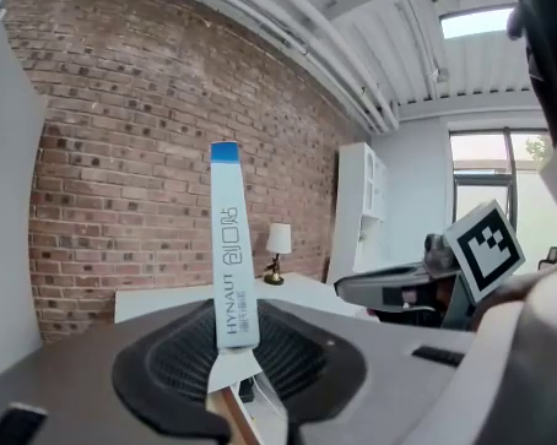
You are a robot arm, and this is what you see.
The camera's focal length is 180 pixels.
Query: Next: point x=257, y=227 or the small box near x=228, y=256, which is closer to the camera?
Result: the small box near x=228, y=256
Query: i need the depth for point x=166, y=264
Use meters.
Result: about 0.787 m
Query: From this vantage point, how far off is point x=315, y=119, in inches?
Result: about 63.5 in
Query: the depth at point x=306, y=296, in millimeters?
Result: about 1065 mm
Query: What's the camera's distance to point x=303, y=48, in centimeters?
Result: about 118.2 cm
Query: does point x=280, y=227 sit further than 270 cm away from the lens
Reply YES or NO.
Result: NO
